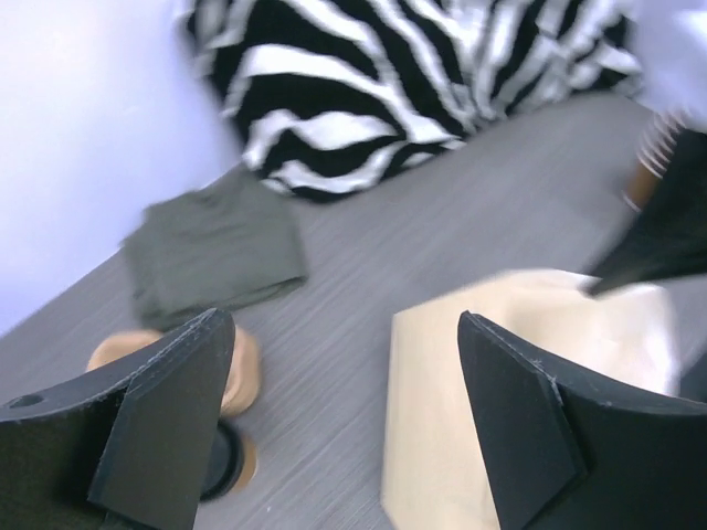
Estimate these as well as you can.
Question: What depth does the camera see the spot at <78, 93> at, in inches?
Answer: 21.4

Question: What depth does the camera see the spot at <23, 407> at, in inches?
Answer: 2.6

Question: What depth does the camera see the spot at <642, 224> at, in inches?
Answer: 9.5

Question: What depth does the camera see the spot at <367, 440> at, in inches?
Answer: 21.1

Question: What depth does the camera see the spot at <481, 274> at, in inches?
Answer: 24.3

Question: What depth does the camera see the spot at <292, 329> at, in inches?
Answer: 24.4

